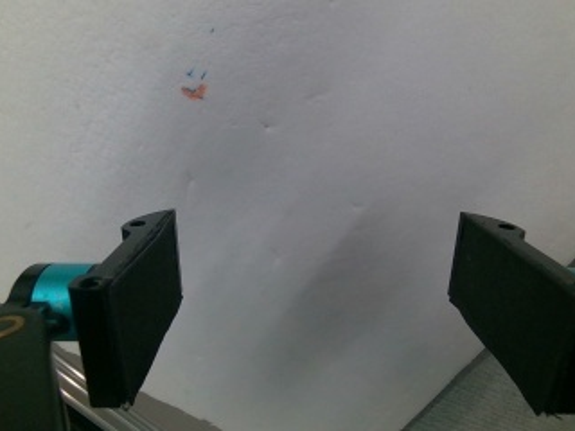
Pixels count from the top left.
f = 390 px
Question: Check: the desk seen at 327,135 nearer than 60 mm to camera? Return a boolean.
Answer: False

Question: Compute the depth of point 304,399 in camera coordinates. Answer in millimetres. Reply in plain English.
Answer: The camera is separated from point 304,399 by 171 mm.

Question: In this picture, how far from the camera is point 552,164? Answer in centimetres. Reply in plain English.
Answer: Point 552,164 has a depth from the camera of 13.5 cm.

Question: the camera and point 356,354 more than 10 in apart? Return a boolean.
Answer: False

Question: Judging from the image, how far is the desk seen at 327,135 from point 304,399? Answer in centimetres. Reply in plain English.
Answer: The desk seen at 327,135 and point 304,399 sit about 11.4 cm from each other.

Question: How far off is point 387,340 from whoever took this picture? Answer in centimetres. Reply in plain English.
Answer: The z-distance from the camera to point 387,340 is 15.9 cm.

